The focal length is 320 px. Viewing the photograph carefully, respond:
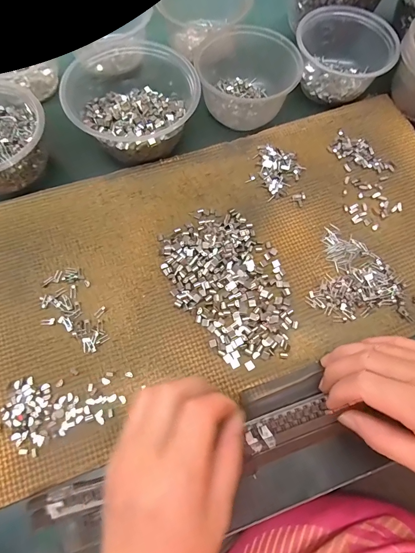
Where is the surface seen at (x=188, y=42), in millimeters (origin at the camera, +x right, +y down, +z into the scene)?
(-25, -308, 423)

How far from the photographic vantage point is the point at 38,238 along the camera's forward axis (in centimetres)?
31.8

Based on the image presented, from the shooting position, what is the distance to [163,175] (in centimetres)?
35.2

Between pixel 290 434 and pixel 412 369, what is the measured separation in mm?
102

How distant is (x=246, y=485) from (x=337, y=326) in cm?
15.5

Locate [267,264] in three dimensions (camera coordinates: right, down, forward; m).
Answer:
(0.058, -0.012, 0.315)

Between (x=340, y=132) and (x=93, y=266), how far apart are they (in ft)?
1.031

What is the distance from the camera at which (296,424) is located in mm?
256

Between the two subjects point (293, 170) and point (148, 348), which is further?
point (293, 170)

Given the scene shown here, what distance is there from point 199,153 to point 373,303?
0.239 m

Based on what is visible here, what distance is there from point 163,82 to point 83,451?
390mm

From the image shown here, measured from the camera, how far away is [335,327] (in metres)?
0.296

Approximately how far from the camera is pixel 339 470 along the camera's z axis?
261mm

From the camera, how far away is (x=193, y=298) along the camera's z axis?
29.3 centimetres

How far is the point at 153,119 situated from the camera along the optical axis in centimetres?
34.5

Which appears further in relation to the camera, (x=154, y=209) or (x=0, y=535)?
(x=154, y=209)

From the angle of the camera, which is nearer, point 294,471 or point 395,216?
point 294,471

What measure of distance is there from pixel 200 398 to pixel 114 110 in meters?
0.310

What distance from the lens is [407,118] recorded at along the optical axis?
1.275 ft

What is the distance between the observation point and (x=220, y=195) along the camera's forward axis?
347 millimetres

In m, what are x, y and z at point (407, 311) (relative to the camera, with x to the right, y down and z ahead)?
(0.186, 0.032, 0.302)
